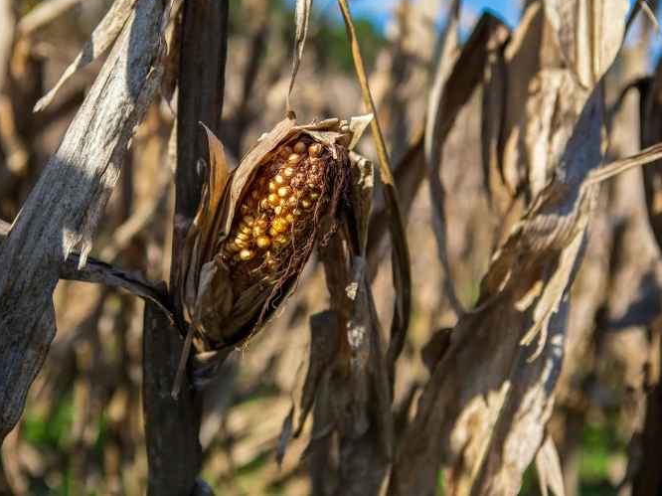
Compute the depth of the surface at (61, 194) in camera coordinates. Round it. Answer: 55 cm
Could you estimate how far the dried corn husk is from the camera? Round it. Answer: 56 cm
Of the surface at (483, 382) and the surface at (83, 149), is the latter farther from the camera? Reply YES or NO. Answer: NO
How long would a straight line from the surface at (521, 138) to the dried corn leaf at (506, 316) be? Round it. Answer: 14 cm
